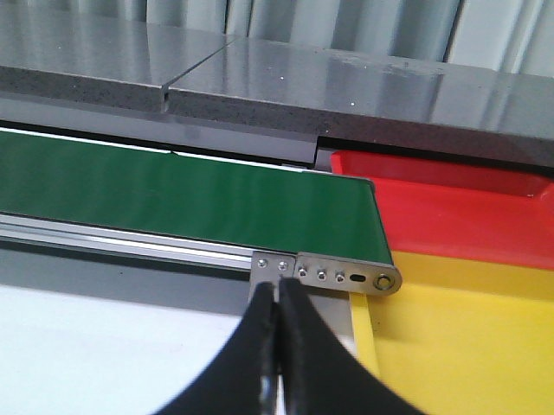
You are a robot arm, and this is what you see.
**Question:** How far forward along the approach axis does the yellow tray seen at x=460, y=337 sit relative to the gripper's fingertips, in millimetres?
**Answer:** Ignoring sideways offset, the yellow tray seen at x=460, y=337 is ahead of the fingertips along the gripper's axis by 197 millimetres.

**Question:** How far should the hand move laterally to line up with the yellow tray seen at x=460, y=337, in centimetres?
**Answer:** Lining my fingers up with the yellow tray seen at x=460, y=337 takes a sideways move of 15.0 centimetres to the right.

